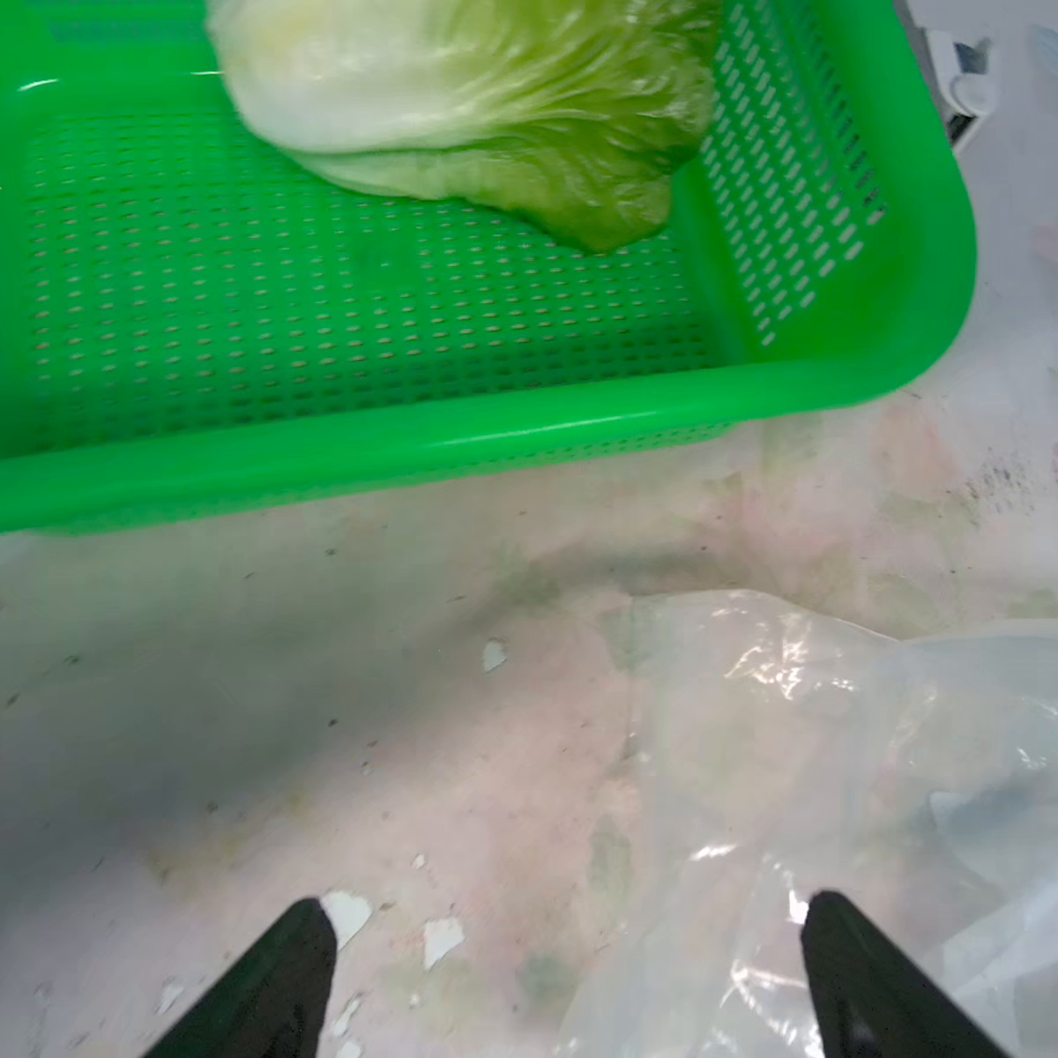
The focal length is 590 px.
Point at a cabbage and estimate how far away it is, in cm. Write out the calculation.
Location: (535, 108)
Endpoints: (248, 126), (707, 126)
Span in pixels = 707 - 248 = 459 px
Real span ≈ 16.4 cm
Depth = focal length × real span / span in pixels = 590 × 16.4 / 459 = 21.1 cm
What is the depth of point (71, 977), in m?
0.185
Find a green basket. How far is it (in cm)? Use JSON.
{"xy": [70, 317], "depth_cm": 22.8}
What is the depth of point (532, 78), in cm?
19.8
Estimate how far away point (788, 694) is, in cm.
24.1
